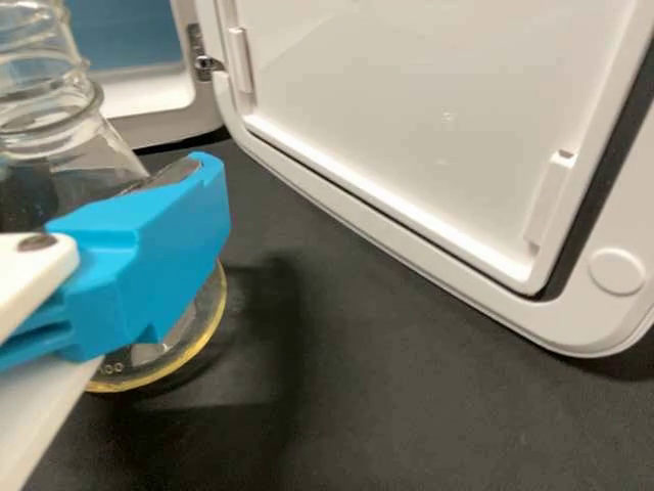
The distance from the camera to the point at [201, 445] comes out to 17 cm.
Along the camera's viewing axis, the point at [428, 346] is 21 cm out.
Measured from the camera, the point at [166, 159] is 33 cm away.
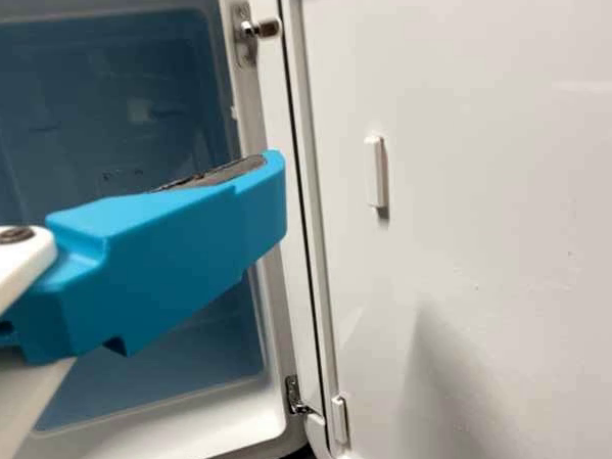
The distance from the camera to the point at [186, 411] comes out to 38 cm.
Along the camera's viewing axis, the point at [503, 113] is 16 cm out.
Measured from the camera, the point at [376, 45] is 20 cm away.
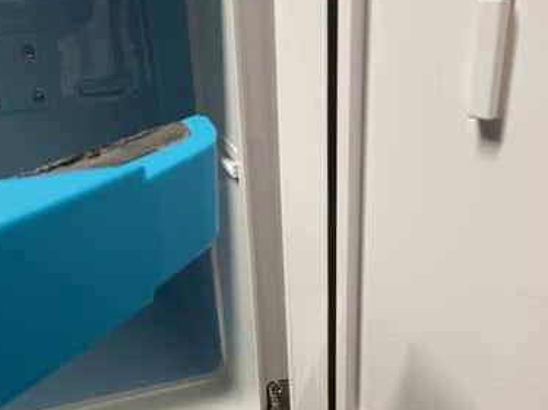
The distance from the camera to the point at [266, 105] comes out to 26 cm.
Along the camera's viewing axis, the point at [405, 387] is 25 cm out.
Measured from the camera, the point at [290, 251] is 27 cm away.
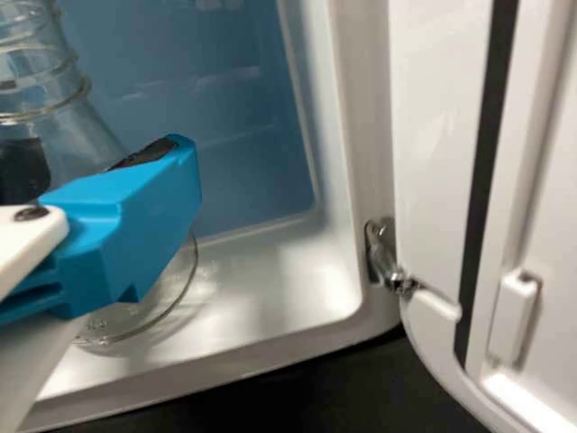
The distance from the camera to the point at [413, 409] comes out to 17 cm.
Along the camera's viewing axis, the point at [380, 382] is 18 cm out.
